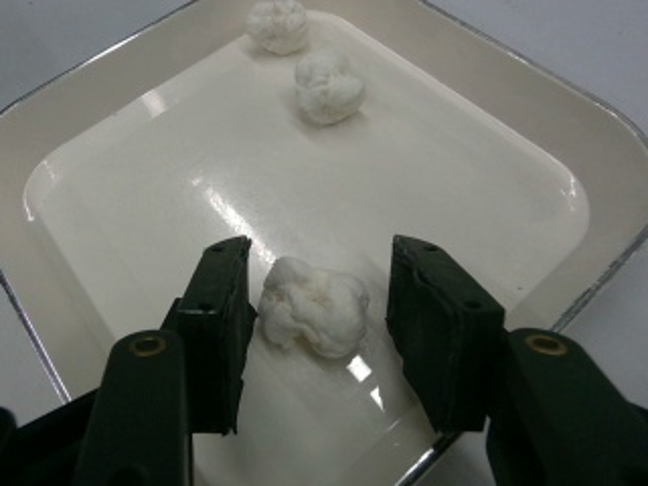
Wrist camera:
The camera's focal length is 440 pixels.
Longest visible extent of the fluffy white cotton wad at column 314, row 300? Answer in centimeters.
2.6

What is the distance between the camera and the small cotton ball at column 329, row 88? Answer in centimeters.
12.8

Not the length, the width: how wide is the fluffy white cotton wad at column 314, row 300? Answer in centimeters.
1.7

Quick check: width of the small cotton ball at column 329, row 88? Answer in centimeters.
1.8

